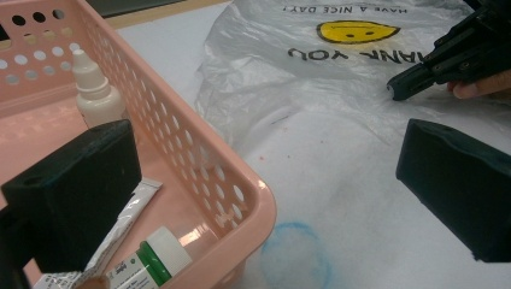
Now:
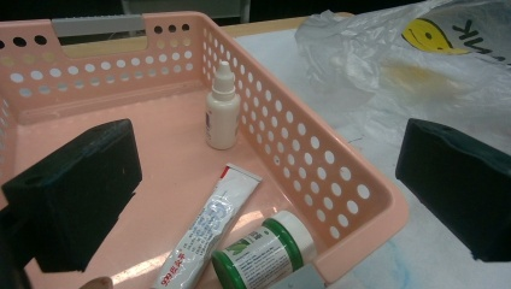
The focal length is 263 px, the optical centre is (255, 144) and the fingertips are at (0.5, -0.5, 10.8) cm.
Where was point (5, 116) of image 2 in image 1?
out of view
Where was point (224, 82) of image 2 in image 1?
[87, 76]
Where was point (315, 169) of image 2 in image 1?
[199, 169]
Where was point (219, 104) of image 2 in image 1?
[94, 104]
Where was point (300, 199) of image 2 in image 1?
[202, 202]
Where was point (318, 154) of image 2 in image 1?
[196, 152]
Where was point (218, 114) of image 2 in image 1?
[94, 116]
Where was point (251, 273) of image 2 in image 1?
out of view
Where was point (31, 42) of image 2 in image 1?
out of view
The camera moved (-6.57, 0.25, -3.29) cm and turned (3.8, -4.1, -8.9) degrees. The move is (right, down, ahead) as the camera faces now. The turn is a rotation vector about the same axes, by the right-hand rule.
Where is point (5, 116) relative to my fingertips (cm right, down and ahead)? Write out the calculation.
In image 1: out of view, so can't triangulate
Estimated depth ≈ 22.9 cm
Right of the camera ≈ -22.1 cm
Down from the camera ≈ -2.5 cm
From the fingertips = (right, down, depth) − fingertips = (-22.1, -2.5, 22.9) − (0.5, -0.5, 10.8) = (-22.6, -2.0, 12.1) cm
Between the fingers? no
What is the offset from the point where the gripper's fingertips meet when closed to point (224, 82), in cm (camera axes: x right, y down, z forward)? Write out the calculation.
In image 1: (87, 76)
Lens distortion: small
Without the rotation = (87, 76) rotated by (-3.8, 4.1, 8.9) degrees = (125, 74)
Parallax in x = 125 − 224 = -99 px
Pixels from centre = 125 − 255 = -130 px
Depth = (focal length × move right − pixels from centre × move ahead) / parallax = (263 × (-6.57) − (-130) × (-3.29)) / (-99) = (-1727.91 − 427.7) / (-99) = -2155.61 / (-99) = 21.8 cm
Right of the camera = (x − centre x) × depth / focal length = (224 − 255) × 21.8 / 263 = -2.6 cm
Down from the camera = (y − centre y) × depth / focal length = (82 − 144) × 21.8 / 263 = -5.1 cm
From the fingertips = (right, down, depth) − fingertips = (-2.6, -5.1, 21.8) − (0.5, -0.5, 10.8) = (-3.1, -4.6, 11.0) cm
Between the fingers? no
